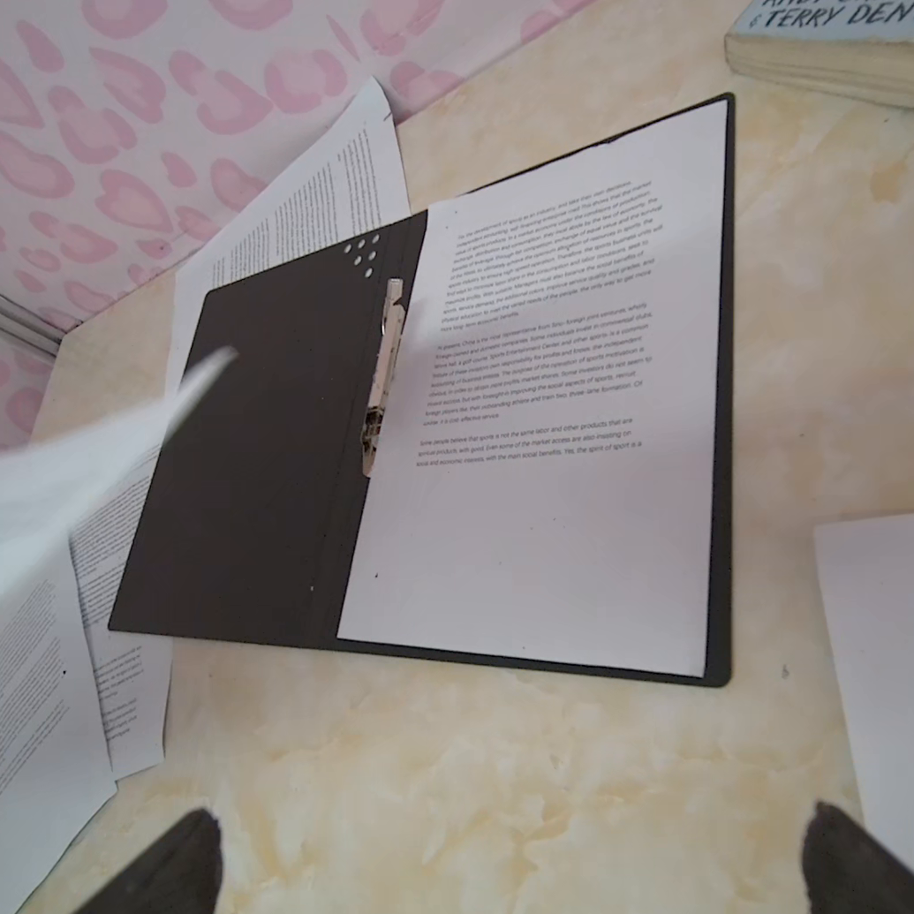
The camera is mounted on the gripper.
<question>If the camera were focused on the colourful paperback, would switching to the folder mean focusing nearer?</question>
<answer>no</answer>
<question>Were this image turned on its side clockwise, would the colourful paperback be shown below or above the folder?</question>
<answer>below</answer>
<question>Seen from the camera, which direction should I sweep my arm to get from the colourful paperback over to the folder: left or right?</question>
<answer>left</answer>
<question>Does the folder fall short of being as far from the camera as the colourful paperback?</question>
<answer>no</answer>
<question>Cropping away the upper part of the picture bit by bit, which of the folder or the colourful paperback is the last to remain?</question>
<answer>the folder</answer>
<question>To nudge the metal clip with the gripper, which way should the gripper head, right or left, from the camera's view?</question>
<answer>left</answer>
